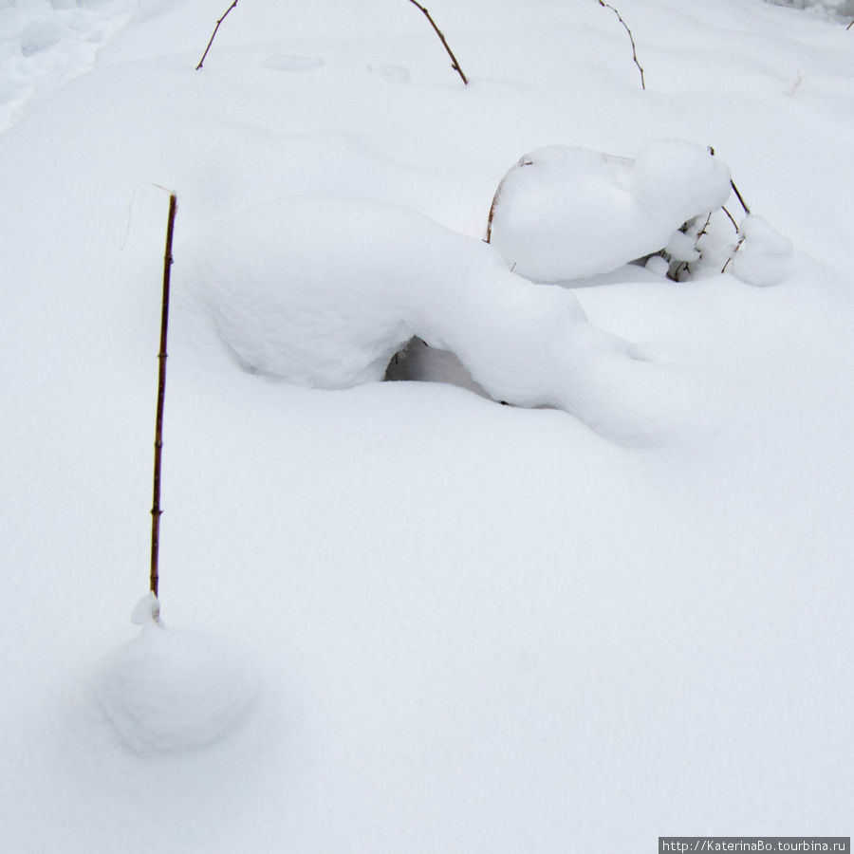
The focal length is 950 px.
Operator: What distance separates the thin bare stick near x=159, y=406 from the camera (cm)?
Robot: Looks like 80.6 centimeters.
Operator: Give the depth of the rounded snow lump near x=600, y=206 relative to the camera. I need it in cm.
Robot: 137.8 centimeters from the camera.
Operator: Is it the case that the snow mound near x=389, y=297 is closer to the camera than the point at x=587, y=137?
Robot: yes
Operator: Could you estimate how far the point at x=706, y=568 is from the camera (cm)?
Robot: It's 105.4 centimeters away.
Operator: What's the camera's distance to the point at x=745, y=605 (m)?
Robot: 1.029 meters from the camera.
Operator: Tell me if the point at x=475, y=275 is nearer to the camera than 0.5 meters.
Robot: no
